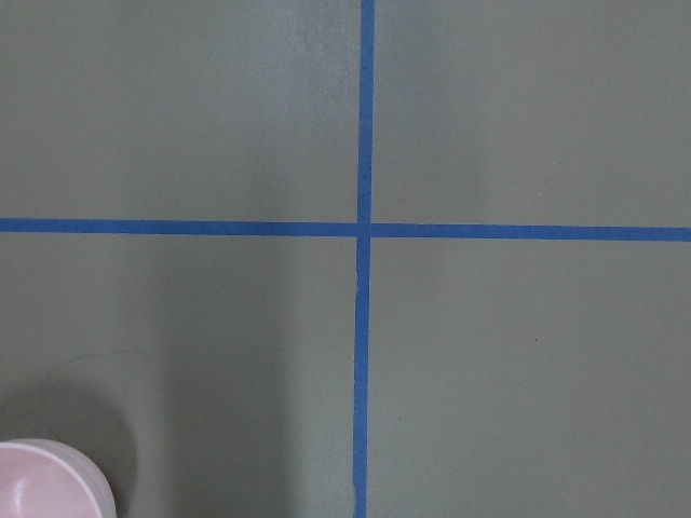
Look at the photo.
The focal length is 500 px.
Input: Distance of pixel (249,222) relative to pixel (588,460)?
(A) 15cm (B) 30cm (C) 7cm
Output: (B)
Input: How far away does pixel (565,383) sit from the point where this was shot?
(A) 74cm (B) 17cm (C) 36cm (D) 8cm
Output: (C)
Input: What's the distance to pixel (222,365) from the camera position?
(A) 36cm (B) 57cm
Output: (A)
Input: What depth would a depth sensor at the camera report for pixel (403,251)?
(A) 4cm (B) 36cm (C) 18cm (D) 9cm
Output: (B)
Input: Along the viewing direction, how far away is pixel (49,359)?
(A) 36cm (B) 19cm
Output: (A)
